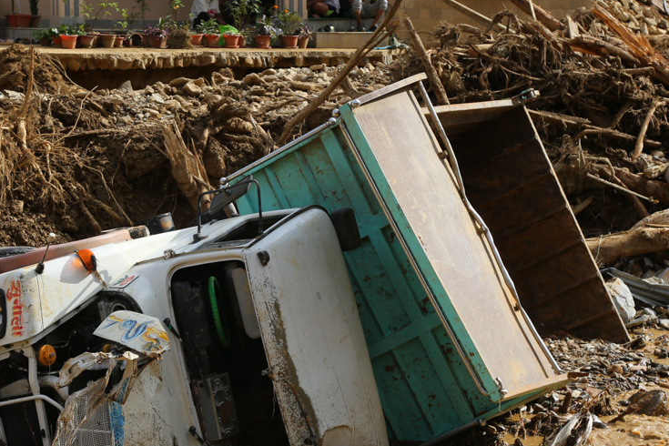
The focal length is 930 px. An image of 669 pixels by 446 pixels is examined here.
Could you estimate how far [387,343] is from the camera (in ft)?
18.7

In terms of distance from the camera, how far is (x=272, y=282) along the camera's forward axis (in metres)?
5.00

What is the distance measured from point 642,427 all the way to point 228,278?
306 centimetres

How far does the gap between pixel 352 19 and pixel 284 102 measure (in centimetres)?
540

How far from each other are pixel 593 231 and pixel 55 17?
28.7 ft

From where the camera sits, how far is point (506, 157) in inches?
328

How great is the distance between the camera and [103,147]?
1058cm

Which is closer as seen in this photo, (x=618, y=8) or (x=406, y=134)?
(x=406, y=134)

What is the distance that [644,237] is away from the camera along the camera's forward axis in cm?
962

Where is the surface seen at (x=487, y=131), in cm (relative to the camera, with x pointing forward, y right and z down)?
(842, 137, -82)

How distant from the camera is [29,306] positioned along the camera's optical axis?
4970 millimetres

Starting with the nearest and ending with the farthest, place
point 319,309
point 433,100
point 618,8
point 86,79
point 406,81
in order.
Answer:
point 319,309 → point 406,81 → point 433,100 → point 86,79 → point 618,8

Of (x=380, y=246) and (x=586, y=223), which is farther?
(x=586, y=223)

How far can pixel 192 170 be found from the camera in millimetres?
10160

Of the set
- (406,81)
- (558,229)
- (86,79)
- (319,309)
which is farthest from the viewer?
(86,79)

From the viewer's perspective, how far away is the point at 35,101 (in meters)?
10.7

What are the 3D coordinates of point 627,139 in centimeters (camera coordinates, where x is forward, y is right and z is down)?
(1126, 353, -100)

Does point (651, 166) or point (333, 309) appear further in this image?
point (651, 166)

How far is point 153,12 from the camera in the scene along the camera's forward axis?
16.6 meters

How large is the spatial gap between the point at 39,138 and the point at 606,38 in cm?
733

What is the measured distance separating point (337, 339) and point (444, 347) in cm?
68

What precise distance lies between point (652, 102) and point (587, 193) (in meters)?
1.63

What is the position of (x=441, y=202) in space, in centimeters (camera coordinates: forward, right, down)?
(595, 68, -13)
